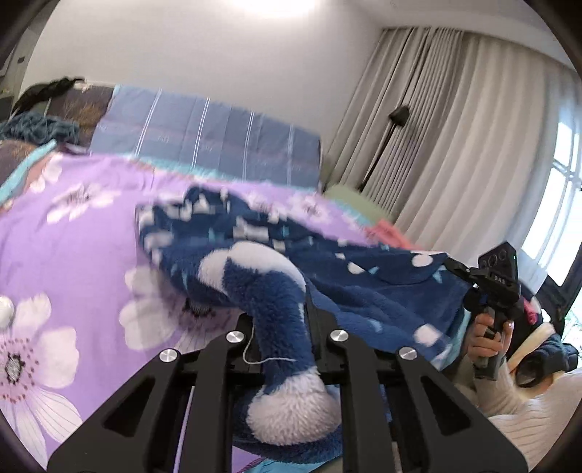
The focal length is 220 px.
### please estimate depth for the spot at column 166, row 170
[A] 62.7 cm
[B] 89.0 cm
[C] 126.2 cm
B

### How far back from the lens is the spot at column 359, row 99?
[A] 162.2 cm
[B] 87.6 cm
A

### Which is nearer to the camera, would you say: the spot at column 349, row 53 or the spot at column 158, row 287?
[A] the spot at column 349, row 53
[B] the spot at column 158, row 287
B

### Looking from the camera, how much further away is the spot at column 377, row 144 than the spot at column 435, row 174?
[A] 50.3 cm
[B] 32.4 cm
B

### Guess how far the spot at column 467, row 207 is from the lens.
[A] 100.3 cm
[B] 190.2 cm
A

